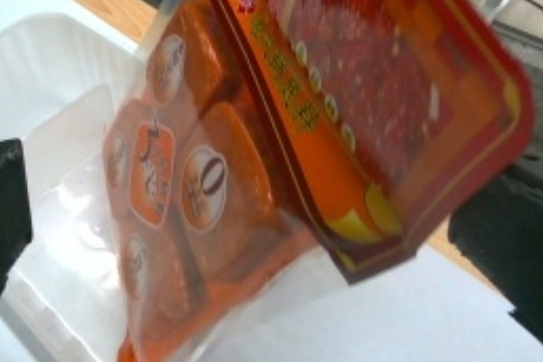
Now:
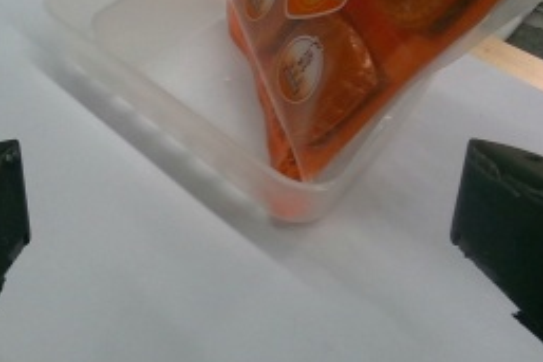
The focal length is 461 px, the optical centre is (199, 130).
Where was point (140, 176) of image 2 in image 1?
[0, 349]
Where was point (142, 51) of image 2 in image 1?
hidden
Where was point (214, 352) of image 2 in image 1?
out of view
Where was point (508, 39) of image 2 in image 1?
hidden
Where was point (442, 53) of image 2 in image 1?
[232, 307]
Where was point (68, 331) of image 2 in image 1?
out of view
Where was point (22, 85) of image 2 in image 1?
out of view
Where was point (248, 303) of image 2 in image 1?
out of view
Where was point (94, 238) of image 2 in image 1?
out of view
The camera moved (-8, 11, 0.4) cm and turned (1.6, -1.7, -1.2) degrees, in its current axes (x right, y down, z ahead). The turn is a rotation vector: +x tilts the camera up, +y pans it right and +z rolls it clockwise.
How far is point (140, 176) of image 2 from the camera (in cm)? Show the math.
Match in image 1: (0, 349)
Lens distortion: small
With the camera's turn undone = (0, 349) rotated by (-1.6, 1.7, 1.2) degrees = (9, 358)
Disparity in y = 358 - 176 = 182 px
Pixels from centre = 358 - 130 = 228 px
Depth = (focal length * move down - pixels from centre * move ahead) / disparity = (461 * 11 - 228 * 0.4) / 182 = (5071 - 91.2) / 182 = 4979.8 / 182 = 27.4 cm
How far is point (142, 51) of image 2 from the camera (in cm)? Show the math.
Match in image 1: hidden, so can't triangulate
Estimated depth: about 31.2 cm
